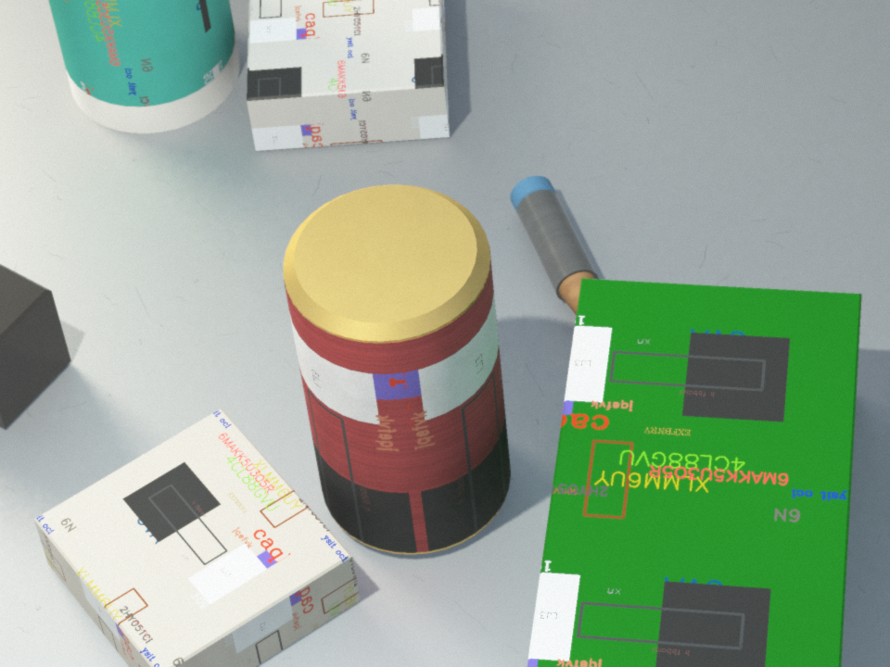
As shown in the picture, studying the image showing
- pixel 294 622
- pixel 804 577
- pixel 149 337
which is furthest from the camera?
pixel 149 337

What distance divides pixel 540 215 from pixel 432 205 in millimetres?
142

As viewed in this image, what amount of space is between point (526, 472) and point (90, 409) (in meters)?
0.161

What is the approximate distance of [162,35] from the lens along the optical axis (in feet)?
3.462

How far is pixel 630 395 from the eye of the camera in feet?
3.021

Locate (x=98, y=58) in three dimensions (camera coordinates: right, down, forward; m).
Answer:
(-0.132, -0.105, 1.065)

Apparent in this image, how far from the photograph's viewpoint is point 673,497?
892mm

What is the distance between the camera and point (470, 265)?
873 millimetres

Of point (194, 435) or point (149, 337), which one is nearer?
point (194, 435)

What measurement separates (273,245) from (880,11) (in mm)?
261

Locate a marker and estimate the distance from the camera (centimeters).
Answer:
[553,237], 102.0 centimeters

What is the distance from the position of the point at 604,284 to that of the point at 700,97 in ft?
0.515

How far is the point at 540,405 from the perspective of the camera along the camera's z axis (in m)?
0.991

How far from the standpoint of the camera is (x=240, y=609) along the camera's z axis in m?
0.911

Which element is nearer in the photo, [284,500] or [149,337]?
[284,500]

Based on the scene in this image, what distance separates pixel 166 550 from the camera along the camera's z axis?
0.928 meters

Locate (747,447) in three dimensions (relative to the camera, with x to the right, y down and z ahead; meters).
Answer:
(0.098, 0.037, 0.903)

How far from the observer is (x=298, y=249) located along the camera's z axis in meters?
0.883

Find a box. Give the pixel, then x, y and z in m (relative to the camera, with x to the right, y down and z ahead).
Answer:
(198,554), at (-0.082, 0.073, 0.926)
